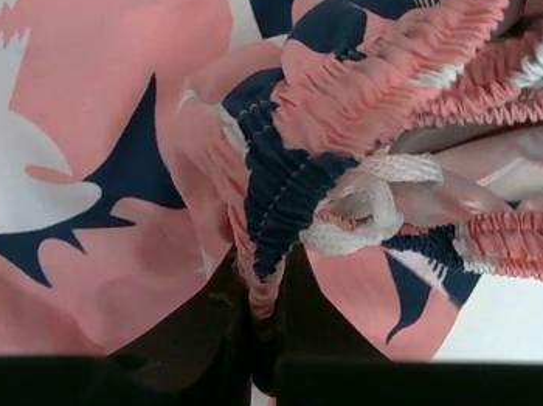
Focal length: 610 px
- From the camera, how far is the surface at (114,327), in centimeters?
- 23.9 cm or so.
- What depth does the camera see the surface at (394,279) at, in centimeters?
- I'd estimate 26.8 cm.
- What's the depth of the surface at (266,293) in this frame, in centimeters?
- Close to 10.7 cm.
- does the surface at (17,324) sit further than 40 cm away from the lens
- No.
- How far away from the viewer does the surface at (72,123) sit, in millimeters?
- The surface at (72,123) sits about 225 mm away.
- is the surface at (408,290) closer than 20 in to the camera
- Yes.
